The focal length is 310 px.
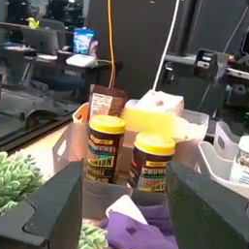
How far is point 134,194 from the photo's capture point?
0.389 metres

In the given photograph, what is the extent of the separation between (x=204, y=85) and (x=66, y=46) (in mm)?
1679

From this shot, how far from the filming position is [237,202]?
3.04 inches

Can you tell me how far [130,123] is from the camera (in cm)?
64.9

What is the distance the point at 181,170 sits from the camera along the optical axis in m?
0.098

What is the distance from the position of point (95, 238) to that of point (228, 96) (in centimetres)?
57.9

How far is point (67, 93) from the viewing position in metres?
3.270

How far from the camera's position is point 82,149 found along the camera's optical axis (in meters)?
0.515

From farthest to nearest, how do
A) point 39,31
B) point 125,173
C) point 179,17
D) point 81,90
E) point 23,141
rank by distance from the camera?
point 81,90 > point 39,31 > point 179,17 > point 23,141 > point 125,173

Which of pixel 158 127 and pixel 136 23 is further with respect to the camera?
pixel 136 23

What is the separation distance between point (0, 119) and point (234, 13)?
2328 mm

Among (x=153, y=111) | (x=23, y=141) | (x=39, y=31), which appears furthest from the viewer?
(x=39, y=31)

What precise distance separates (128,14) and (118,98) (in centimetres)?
220.3

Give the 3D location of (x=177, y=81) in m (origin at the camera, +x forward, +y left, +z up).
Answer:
(1.235, -0.200, 0.168)

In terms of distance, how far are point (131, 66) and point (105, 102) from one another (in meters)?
2.169

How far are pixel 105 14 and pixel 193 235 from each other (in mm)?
2815

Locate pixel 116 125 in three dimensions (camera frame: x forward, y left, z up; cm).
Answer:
(43.2, 1.2, -0.1)

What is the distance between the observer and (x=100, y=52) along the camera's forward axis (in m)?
2.787

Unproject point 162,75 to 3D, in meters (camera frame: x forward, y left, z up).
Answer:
(1.218, -0.140, 0.188)

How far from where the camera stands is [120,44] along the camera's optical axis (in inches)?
106.63

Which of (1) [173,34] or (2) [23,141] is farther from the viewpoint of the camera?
(1) [173,34]

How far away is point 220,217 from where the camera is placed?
0.071 metres

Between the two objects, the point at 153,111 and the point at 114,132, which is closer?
the point at 114,132
